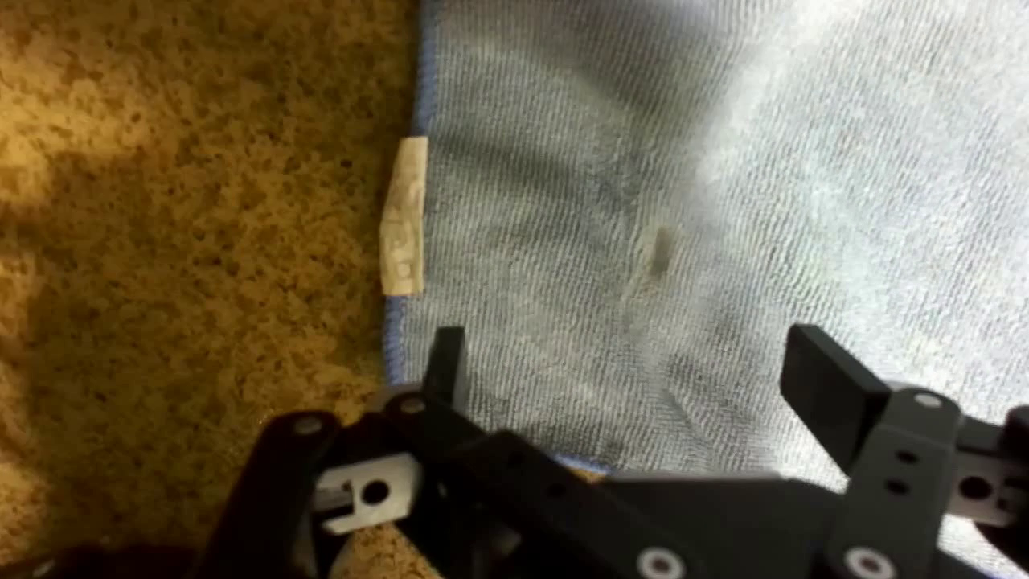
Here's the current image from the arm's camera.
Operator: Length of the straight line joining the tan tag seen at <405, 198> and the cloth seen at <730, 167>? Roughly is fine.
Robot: about 0.10 m
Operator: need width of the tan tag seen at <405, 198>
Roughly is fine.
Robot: about 0.01 m
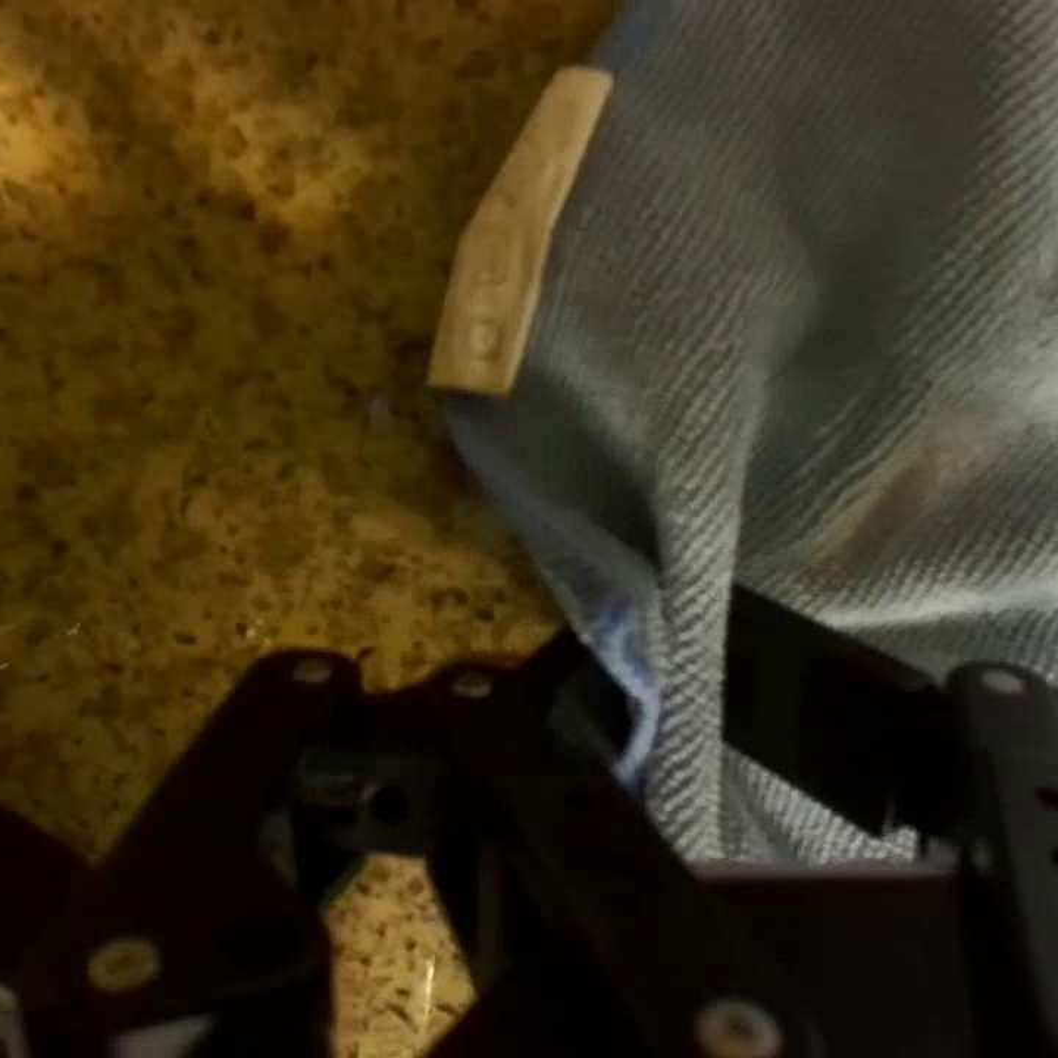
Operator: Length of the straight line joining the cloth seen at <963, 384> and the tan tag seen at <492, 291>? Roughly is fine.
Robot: about 0.07 m
